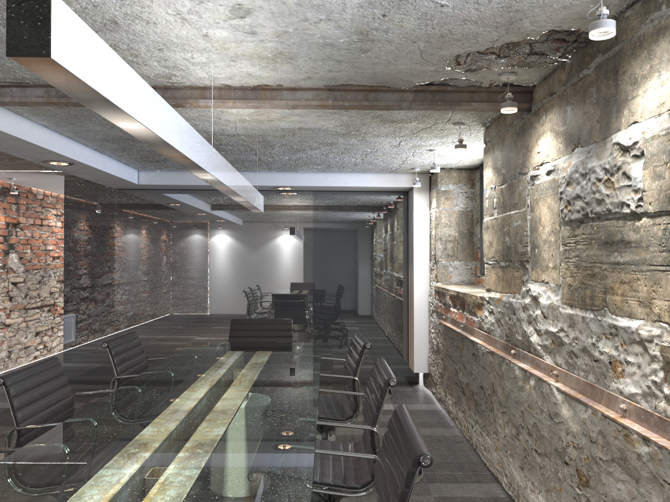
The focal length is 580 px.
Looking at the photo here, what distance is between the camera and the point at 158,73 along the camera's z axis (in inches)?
105

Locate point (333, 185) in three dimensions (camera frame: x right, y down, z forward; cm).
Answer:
(-2, -64, 568)

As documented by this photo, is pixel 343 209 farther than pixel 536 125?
Yes

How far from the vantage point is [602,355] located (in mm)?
2079

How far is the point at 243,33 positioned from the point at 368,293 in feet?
13.5

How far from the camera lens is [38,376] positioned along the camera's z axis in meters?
2.47

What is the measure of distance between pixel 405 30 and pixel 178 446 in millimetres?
1652

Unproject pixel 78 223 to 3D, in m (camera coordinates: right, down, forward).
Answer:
(-2.68, -0.29, 6.05)

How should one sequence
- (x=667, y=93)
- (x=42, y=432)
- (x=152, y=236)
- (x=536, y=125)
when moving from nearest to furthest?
(x=667, y=93)
(x=42, y=432)
(x=536, y=125)
(x=152, y=236)

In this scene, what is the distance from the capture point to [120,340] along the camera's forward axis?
3.36m

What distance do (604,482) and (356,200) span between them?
427cm

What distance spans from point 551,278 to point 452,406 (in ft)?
7.50

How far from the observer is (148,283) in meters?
6.05

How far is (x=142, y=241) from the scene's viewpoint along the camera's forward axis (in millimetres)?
6057

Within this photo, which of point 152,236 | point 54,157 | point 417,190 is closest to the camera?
point 54,157

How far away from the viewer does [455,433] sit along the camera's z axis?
14.3 ft

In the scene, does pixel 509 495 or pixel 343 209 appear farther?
pixel 343 209

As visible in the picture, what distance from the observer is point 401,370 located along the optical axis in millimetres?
6042

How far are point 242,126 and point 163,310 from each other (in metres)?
2.97

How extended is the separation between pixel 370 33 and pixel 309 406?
4.81ft

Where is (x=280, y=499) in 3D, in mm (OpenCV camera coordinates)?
(-134, 610, 1425)

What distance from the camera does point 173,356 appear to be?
347 centimetres

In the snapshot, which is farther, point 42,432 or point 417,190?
point 417,190
